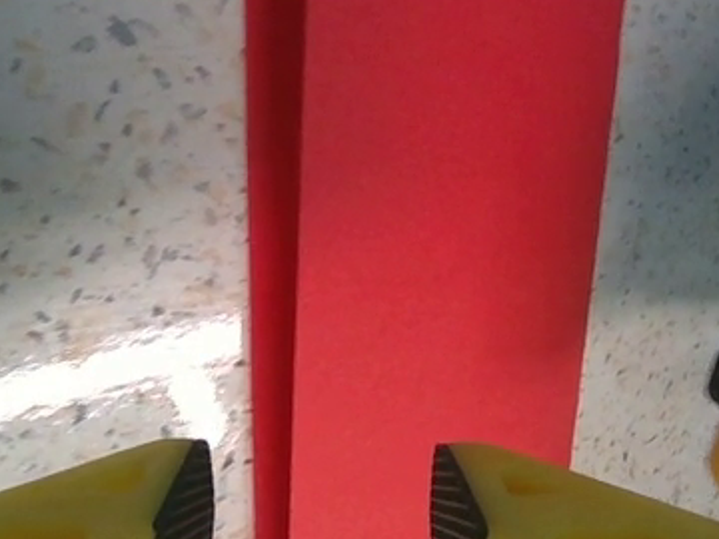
Q: Depth of the spot at pixel <370, 378> from the viewer? In inches, please. Just the number.
A: 6.5
Q: Please tell me the depth of the spot at pixel <394, 188> as seen from the camera. In inches, please. Just the number.
A: 6.0
Q: whether the spot at pixel <84, 538> is farther from the viewer than the spot at pixel <636, 468>
Return a boolean.
A: False
Q: What is the distance between the camera and the spot at pixel <426, 30>? In inches, please. Just the number.
A: 5.8
Q: How far into the scene is the spot at pixel <544, 408>, counting from the camera? In inches, please. Just the number.
A: 8.0
Q: What's the camera's distance to the spot at pixel <362, 510>? In inches, please. Just the number.
A: 6.8
